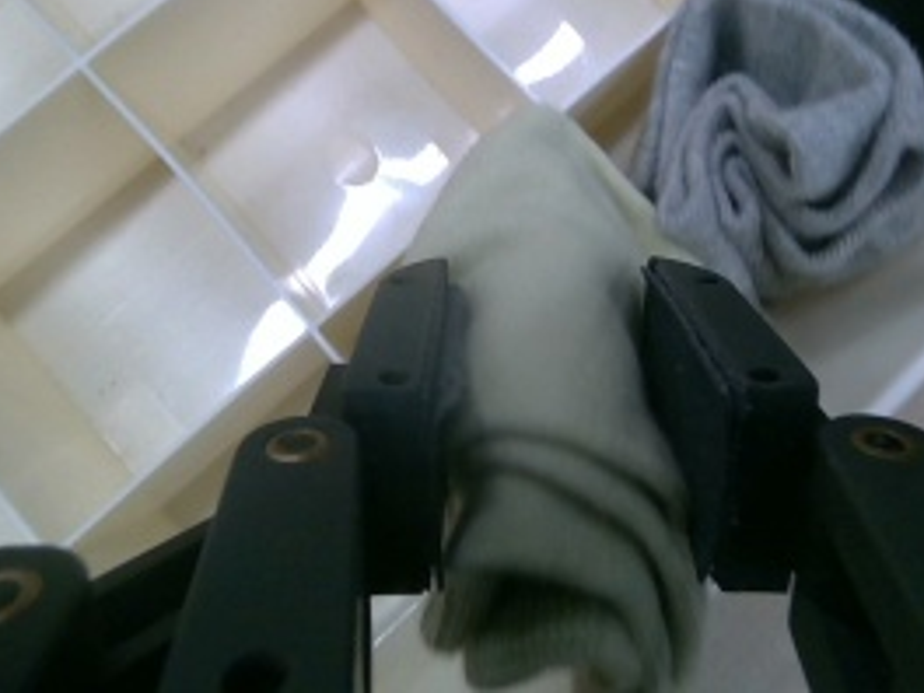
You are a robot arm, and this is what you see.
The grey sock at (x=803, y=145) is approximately 5.5 cm in width.
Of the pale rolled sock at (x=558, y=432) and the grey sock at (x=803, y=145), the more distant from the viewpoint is the grey sock.
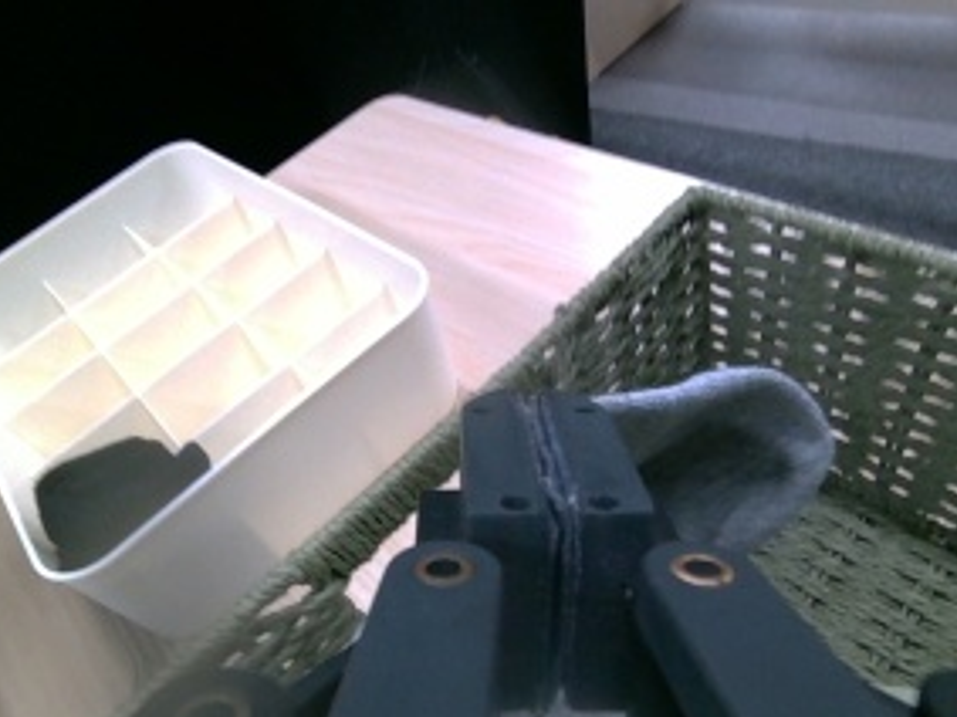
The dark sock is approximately 3.5 cm in width.
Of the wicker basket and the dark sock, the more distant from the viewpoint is the dark sock.
